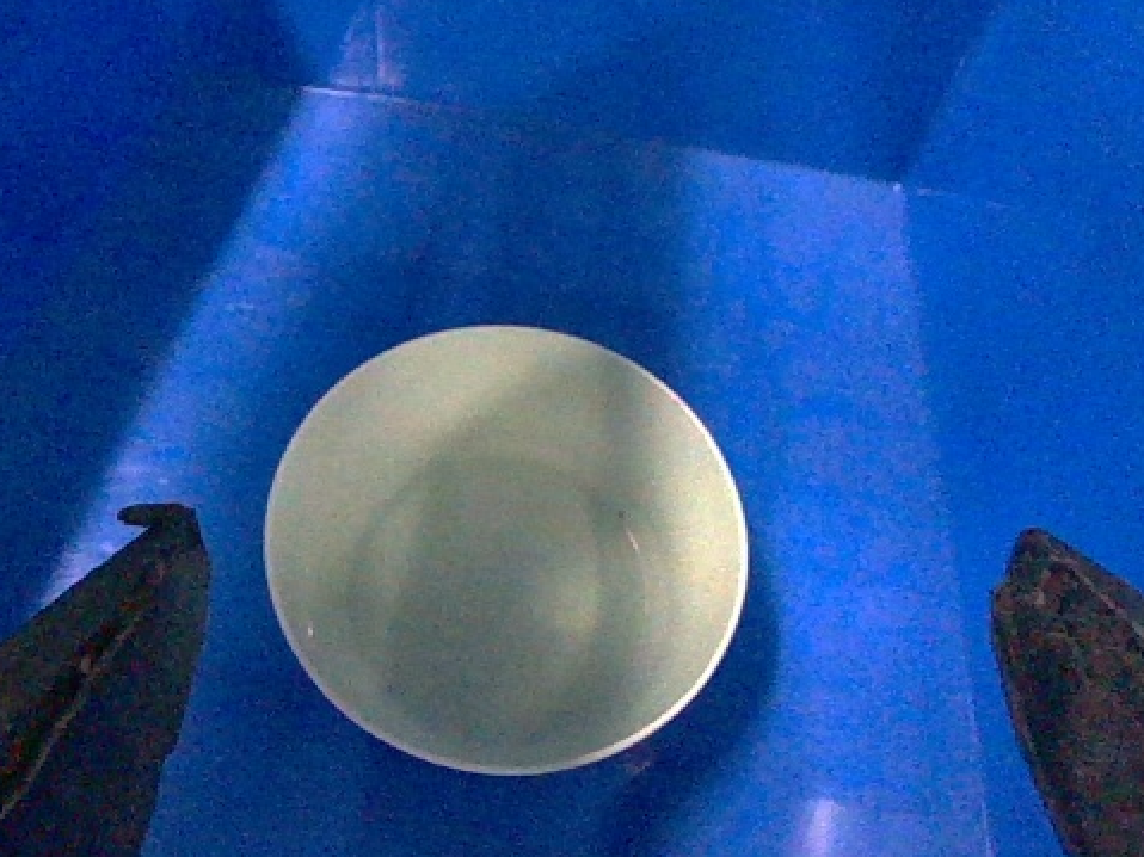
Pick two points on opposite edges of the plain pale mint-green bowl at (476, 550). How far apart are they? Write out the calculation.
Actual span ≈ 11.6 cm
Edges: (263, 550), (746, 550)
Span in the image = 746 − 263 = 483 px
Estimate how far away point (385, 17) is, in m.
0.384
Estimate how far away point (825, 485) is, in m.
0.308
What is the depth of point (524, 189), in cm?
38.5
